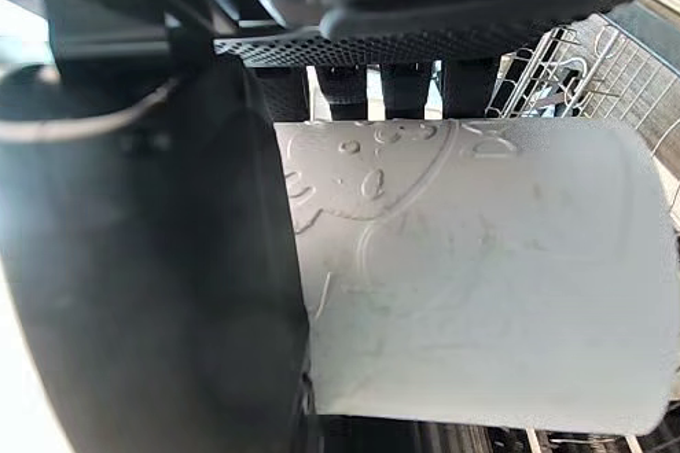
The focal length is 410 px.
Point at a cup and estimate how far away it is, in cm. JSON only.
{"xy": [482, 271], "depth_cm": 7.2}
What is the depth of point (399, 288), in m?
0.072
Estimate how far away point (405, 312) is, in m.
0.071
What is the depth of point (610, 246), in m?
0.071
